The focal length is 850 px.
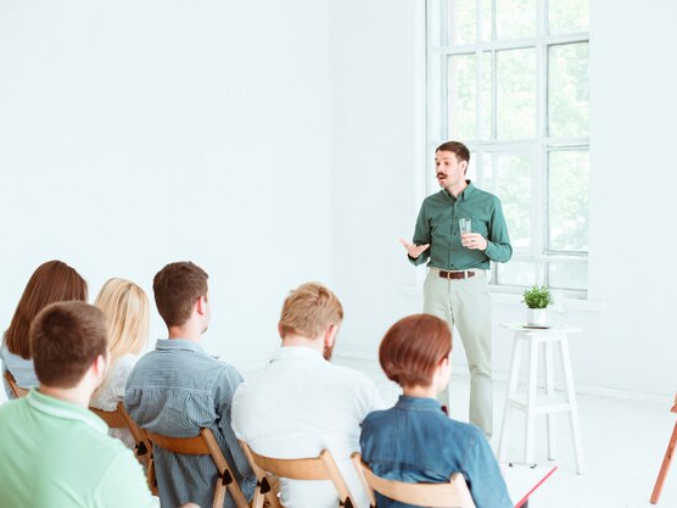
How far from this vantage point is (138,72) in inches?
246

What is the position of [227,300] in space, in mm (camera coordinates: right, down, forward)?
(-914, 379, 6961)

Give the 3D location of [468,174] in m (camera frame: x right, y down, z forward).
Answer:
(1.07, -0.66, 7.01)

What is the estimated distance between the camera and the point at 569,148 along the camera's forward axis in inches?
254

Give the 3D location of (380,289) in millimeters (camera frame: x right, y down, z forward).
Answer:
(368, 309, 7415)

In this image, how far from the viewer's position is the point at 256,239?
7182mm

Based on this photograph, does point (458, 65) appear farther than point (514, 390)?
Yes

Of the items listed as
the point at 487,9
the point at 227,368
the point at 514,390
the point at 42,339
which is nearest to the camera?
the point at 42,339

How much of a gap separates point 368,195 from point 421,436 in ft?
17.9

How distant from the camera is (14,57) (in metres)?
5.53

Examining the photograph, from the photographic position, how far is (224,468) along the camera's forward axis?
2.73 metres

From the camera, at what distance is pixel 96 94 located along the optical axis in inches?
236

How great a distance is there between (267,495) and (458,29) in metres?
5.26

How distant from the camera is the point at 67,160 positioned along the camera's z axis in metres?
5.83

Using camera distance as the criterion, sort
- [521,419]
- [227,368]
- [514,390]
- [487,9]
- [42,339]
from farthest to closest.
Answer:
[487,9]
[521,419]
[514,390]
[227,368]
[42,339]

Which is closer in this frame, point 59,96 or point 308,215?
point 59,96

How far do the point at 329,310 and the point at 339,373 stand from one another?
231 mm

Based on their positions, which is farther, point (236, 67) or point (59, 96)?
point (236, 67)

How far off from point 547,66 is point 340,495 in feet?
16.3

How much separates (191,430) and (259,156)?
4.70 metres

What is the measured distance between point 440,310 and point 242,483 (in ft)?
7.57

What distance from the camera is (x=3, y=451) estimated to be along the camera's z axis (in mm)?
1835

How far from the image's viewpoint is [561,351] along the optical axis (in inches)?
173
